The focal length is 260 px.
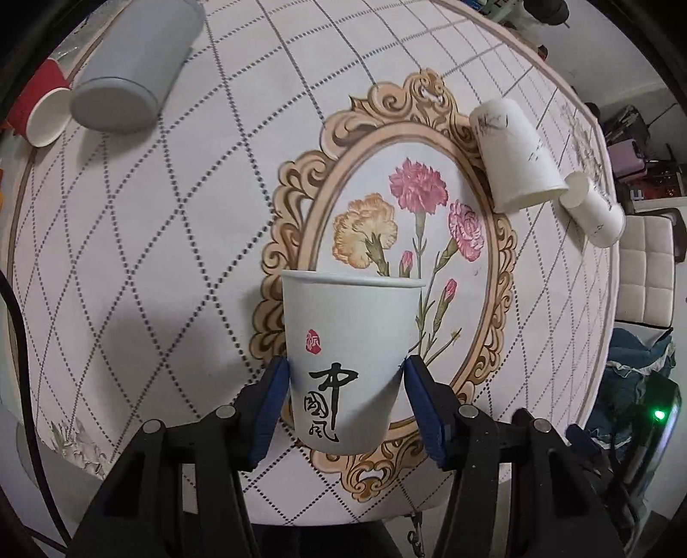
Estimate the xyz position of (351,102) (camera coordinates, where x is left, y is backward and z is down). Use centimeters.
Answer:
(-0.4, -16.4, -14.4)

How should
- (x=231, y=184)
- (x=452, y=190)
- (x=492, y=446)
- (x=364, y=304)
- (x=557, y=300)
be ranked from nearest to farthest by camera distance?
(x=492, y=446) < (x=364, y=304) < (x=231, y=184) < (x=452, y=190) < (x=557, y=300)

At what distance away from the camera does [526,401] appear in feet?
0.76

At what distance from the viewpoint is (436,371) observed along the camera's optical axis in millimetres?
195

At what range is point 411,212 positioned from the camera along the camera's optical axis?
0.18m

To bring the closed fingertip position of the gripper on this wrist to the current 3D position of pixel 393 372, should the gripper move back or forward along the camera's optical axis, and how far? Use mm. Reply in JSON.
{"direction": "back", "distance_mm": 25}

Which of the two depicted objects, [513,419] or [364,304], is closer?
[364,304]

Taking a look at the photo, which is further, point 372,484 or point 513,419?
point 372,484

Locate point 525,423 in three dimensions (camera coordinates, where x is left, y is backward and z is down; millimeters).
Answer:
(-137, -146, 101)

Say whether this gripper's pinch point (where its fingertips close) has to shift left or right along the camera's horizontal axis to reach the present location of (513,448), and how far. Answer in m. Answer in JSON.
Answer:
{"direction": "right", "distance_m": 0.050}

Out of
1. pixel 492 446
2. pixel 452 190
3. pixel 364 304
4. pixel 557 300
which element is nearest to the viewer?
pixel 492 446

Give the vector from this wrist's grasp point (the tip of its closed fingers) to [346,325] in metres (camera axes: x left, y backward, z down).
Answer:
(-0.001, 0.037, -0.022)

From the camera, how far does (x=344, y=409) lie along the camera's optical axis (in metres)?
0.10

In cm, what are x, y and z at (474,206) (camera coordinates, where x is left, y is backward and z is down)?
(-10.8, -19.3, -7.0)

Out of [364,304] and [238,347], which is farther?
[238,347]

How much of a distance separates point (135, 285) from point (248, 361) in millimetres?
98

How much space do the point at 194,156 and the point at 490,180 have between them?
0.22 m

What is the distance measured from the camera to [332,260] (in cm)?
17.1

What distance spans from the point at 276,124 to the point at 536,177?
0.615 feet

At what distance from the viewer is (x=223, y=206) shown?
151 millimetres

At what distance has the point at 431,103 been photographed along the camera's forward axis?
17.9cm

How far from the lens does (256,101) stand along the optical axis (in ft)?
0.49

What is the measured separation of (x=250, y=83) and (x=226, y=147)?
0.200 feet

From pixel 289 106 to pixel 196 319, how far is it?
16.3cm

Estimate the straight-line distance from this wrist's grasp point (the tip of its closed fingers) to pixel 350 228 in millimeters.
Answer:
86

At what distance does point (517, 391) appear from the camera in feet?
0.74

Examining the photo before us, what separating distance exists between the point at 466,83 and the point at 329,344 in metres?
0.28
